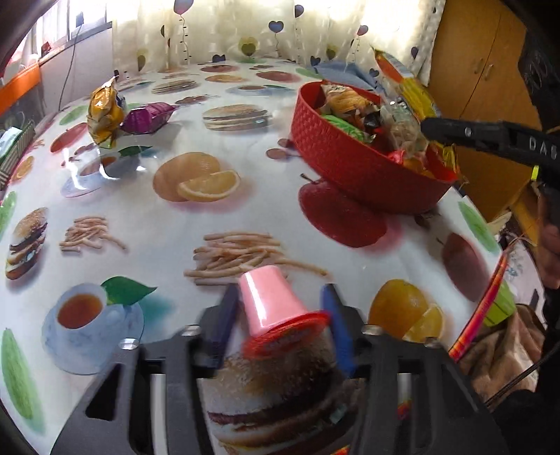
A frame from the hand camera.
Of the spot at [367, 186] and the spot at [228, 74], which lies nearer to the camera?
spot at [367, 186]

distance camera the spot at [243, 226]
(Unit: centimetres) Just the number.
15.7

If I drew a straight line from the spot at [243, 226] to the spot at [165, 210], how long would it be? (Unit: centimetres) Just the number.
6.6

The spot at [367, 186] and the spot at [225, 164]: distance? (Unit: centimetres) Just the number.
13.1

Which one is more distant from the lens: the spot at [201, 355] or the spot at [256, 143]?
spot at [256, 143]

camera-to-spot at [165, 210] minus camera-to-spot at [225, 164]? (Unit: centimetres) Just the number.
-3.8

